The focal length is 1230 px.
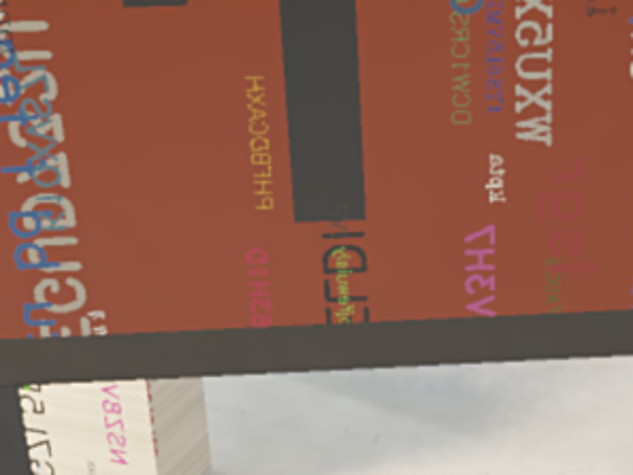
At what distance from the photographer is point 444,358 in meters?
0.262

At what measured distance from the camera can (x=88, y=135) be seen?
0.807ft

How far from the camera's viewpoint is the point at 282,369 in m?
0.264

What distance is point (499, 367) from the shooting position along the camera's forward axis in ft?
1.857

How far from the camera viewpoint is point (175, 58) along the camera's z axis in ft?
0.787

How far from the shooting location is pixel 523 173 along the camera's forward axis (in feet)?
0.807

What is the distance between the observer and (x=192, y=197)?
0.250 m

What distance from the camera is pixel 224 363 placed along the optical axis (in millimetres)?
264
